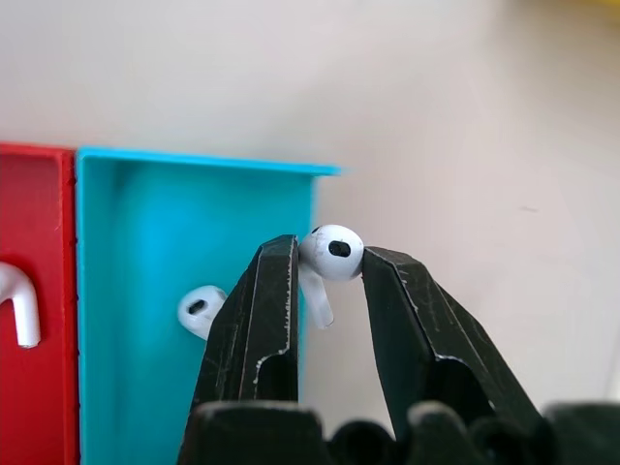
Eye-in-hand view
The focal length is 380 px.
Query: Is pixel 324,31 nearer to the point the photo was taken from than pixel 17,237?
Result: No.
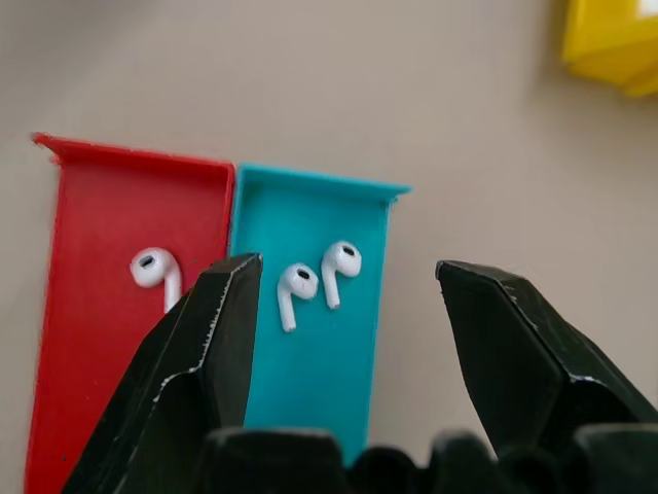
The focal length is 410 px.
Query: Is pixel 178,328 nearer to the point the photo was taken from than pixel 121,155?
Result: Yes.
